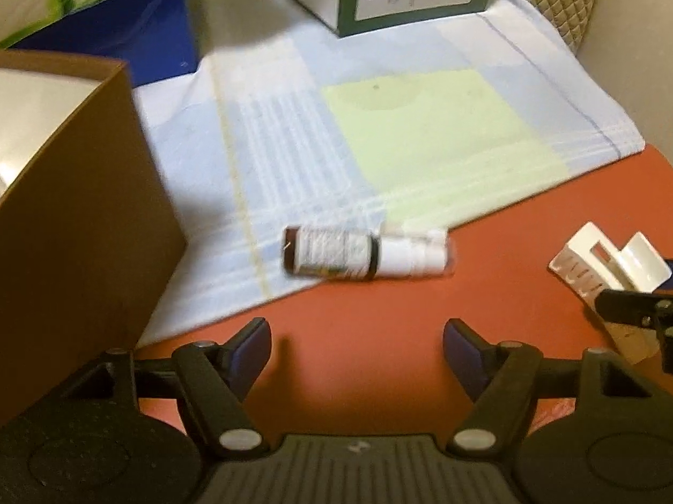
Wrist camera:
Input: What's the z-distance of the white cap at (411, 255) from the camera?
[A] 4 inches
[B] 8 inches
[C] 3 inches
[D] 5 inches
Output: B
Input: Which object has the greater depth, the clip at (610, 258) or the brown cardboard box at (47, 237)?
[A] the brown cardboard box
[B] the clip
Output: B
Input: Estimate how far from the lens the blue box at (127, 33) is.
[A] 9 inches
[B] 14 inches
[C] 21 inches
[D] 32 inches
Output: A
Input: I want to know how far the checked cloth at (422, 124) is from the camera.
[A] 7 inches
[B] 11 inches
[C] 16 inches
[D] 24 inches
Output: B
